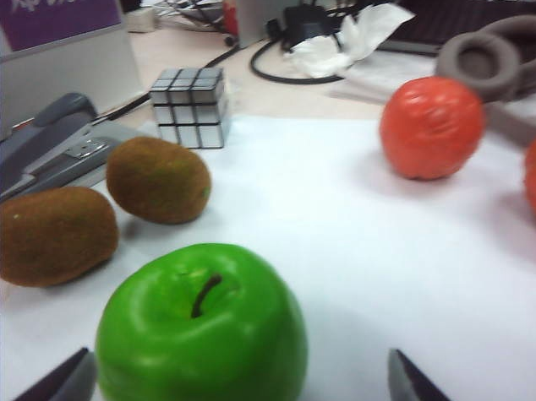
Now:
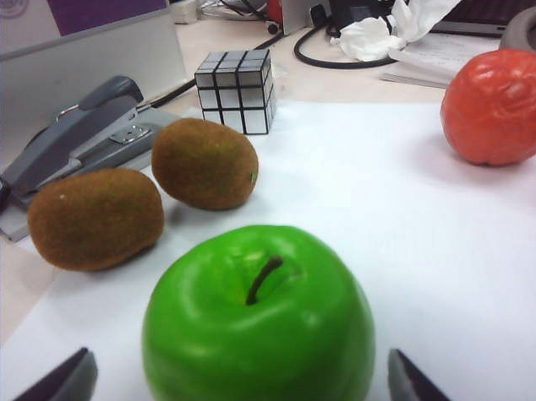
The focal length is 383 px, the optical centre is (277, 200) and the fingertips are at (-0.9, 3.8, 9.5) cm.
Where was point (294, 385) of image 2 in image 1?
[230, 387]
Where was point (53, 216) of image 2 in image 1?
[7, 236]
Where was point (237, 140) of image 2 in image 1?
[189, 159]
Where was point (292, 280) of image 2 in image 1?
[231, 294]
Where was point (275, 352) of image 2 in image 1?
[213, 359]
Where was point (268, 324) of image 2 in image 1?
[208, 335]
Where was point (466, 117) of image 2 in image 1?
[398, 138]
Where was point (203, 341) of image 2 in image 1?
[150, 352]
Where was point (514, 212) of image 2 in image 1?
[440, 222]
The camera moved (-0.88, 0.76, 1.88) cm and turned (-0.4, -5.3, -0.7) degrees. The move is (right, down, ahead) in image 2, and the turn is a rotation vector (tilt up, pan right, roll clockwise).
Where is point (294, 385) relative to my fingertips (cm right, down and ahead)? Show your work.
Same point in image 1: (230, 387)
Lens distortion: small
With the camera's turn undone = (230, 387) rotated by (0.4, 5.3, 0.7) degrees = (264, 382)
Shift in x = 264 − 294 = -30 px
Pixels from centre = 264 − 277 = -13 px
Depth = (focal length × move right − pixels from centre × move ahead) ÷ shift = (383 × (-0.88) − (-13) × 1.88) ÷ (-30) = (-337.04 − (-24.44)) ÷ (-30) = -312.6 ÷ (-30) = 10.4 cm
Right of the camera = (x − centre x) × depth ÷ focal length = (294 − 277) × 10.4 ÷ 383 = 0.5 cm
Down from the camera = (y − centre y) × depth ÷ focal length = (385 − 200) × 10.4 ÷ 383 = 5.0 cm
Offset = (right, down, depth) − fingertips = (0.5, 5.0, 10.4) − (-0.9, 3.8, 9.5) = (1.4, 1.2, 0.9) cm
Would closing now pinch that exact spot? maybe
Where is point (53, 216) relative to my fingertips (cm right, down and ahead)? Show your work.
Same point in image 1: (7, 236)
Lens distortion: small
With the camera's turn undone = (7, 236) rotated by (0.4, 5.3, 0.7) degrees = (57, 228)
Shift in y = 228 − 216 = 12 px
Pixels from centre = 228 − 200 = 28 px
Depth = (focal length × move down − pixels from centre × move ahead) ÷ shift = (383 × 0.76 − 28 × 1.88) ÷ 12 = (291.08 − 52.64) ÷ 12 = 238.44 ÷ 12 = 19.9 cm
Right of the camera = (x − centre x) × depth ÷ focal length = (53 − 277) × 19.9 ÷ 383 = -11.6 cm
Down from the camera = (y − centre y) × depth ÷ focal length = (216 − 200) × 19.9 ÷ 383 = 0.8 cm
Offset = (right, down, depth) − fingertips = (-11.6, 0.8, 19.9) − (-0.9, 3.8, 9.5) = (-10.7, -3.0, 10.4) cm
Would closing now pinch that exact spot? no
